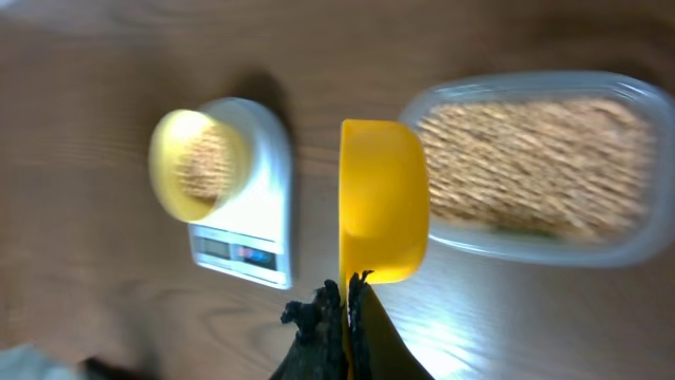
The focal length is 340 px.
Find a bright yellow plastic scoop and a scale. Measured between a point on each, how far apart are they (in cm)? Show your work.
Bright yellow plastic scoop: at (383, 165), depth: about 11.4 cm
Scale: at (239, 238), depth: about 42.0 cm
Difference across the image: about 14.9 cm
Depth difference = 42.0 - 11.4 = 30.6 cm
Total distance = sqrt(difference across the image^2 + depth difference^2) = sqrt(14.9^2 + 30.6^2) = 34.0 cm
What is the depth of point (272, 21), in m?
0.391
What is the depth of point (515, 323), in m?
0.301
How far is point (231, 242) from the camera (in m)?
0.430
